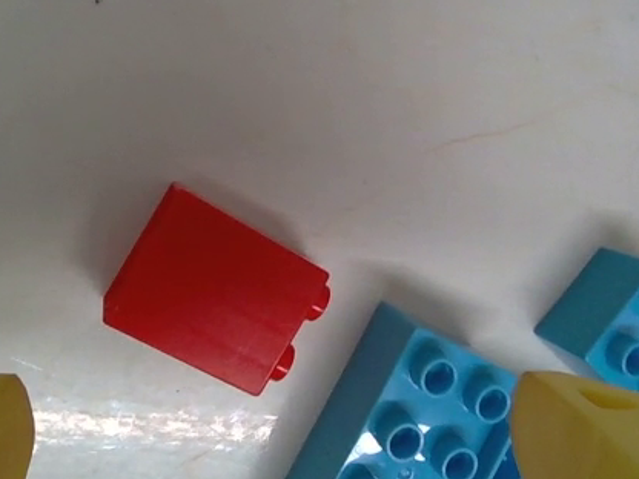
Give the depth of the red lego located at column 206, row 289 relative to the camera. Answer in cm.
12 cm.
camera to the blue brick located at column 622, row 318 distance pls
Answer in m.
0.15 m.
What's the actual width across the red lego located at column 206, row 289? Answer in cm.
4 cm.
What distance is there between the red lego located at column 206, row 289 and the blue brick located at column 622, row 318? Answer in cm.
10 cm.
